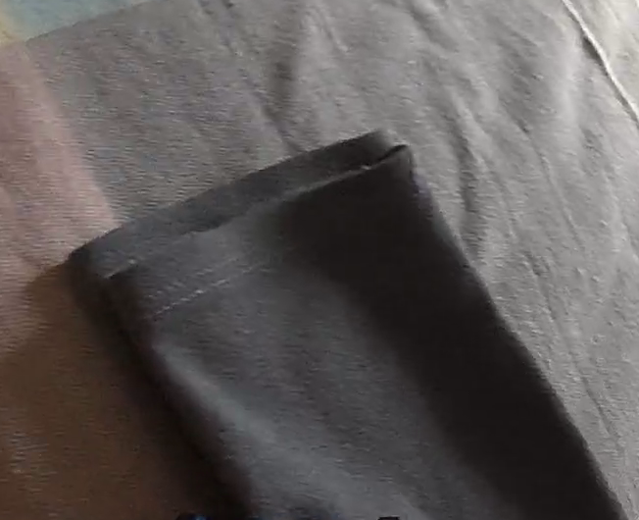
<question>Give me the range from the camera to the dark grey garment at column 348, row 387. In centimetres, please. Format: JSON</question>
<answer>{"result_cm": 18.8}</answer>
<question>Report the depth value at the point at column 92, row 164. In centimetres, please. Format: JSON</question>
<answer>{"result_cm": 17.9}</answer>
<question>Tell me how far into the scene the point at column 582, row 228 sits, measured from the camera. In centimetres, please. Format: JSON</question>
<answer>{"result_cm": 28.1}</answer>
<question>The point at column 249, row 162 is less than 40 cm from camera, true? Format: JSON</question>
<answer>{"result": true}</answer>
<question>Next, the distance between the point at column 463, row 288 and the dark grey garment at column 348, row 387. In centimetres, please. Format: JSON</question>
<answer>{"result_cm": 4.6}</answer>
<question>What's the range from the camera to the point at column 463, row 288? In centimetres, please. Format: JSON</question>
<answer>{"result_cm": 20.6}</answer>
